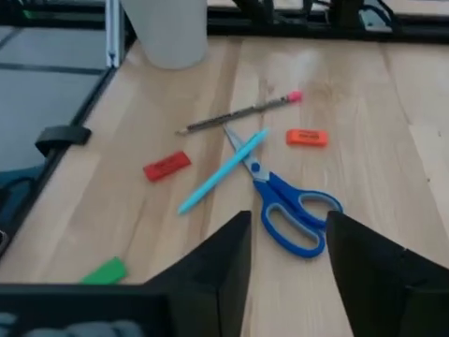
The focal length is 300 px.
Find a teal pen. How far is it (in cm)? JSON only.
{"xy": [259, 136], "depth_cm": 35.6}
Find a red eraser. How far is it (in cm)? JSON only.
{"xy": [157, 169], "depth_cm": 33.2}
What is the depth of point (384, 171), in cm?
34.2
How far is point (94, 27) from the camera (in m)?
0.536
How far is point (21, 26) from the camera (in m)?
0.543
